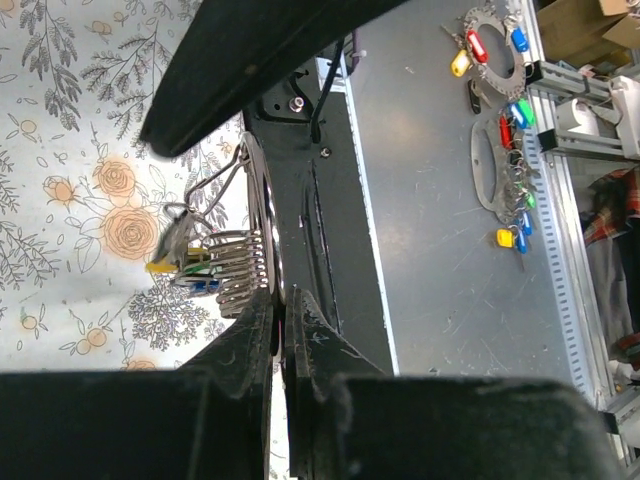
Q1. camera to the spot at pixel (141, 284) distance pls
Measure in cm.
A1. 30.6 centimetres.

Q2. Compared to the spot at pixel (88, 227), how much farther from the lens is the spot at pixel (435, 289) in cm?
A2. 19.9 centimetres.

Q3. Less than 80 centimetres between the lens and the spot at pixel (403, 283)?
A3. Yes.

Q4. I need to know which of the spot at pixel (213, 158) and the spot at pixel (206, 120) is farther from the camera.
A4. The spot at pixel (213, 158).

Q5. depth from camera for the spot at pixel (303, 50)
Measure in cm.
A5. 7.5 centimetres.

